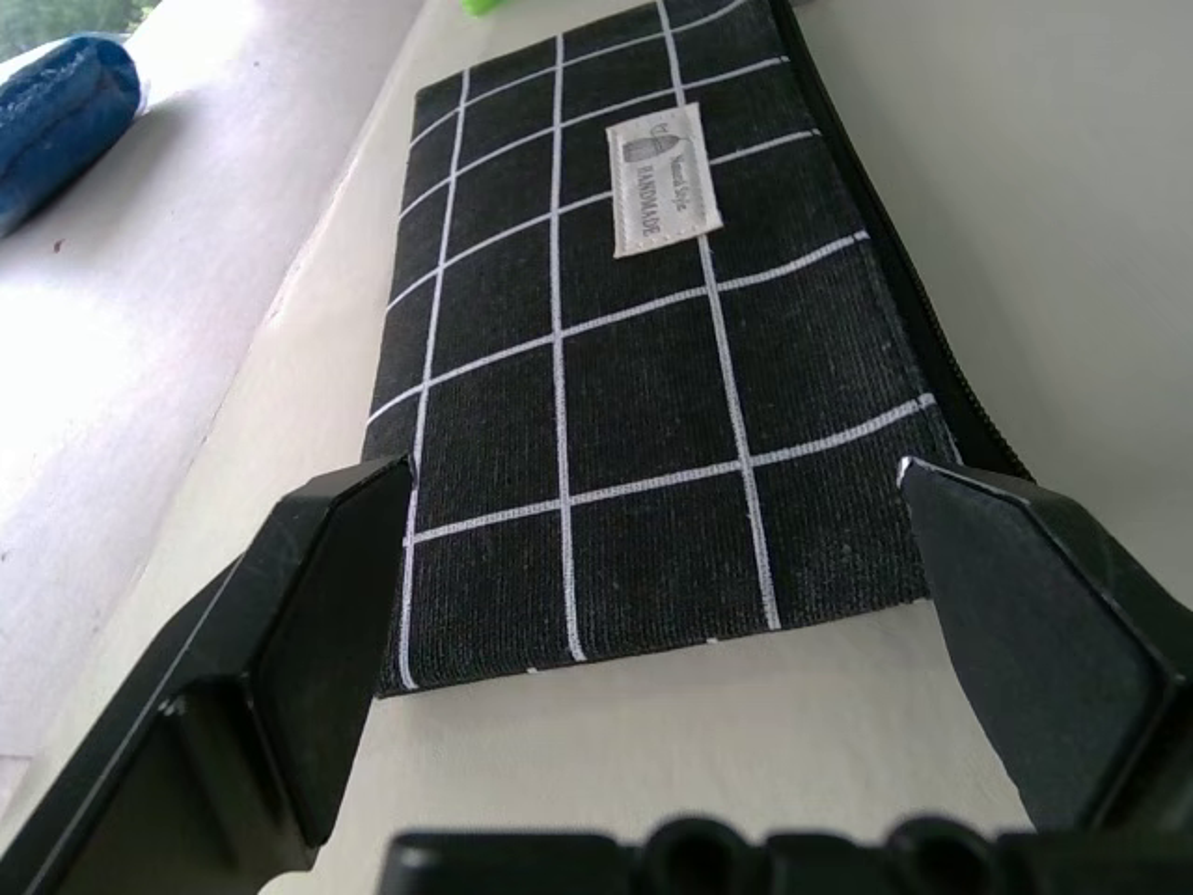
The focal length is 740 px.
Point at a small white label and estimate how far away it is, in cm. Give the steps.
Position in the image: (664, 204)
Endpoints: (613, 189), (708, 170)
Size in pixels = √((708 − 613)² + (189 − 170)²) = 97 px
Actual size ≈ 2.5 cm
Depth = focal length × actual size ÷ size in pixels = 740 × 2.5 ÷ 97 = 19.1 cm
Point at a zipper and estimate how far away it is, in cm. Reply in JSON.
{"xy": [983, 448], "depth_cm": 11.9}
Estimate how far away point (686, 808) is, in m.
0.120
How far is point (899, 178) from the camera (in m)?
0.170
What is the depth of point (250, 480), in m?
0.215
